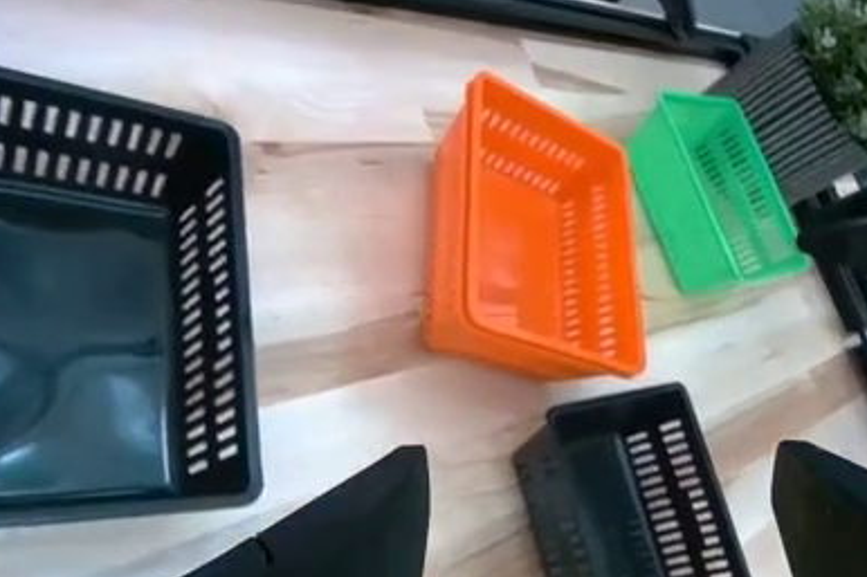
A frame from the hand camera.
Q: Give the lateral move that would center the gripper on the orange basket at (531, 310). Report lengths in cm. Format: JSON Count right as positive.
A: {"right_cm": -1.4}
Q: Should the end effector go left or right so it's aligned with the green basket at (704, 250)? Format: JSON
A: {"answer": "right"}
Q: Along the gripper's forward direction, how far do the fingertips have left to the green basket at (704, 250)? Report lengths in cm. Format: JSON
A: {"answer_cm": 43.2}
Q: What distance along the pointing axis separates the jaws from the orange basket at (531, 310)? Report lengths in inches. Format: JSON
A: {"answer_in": 13.0}
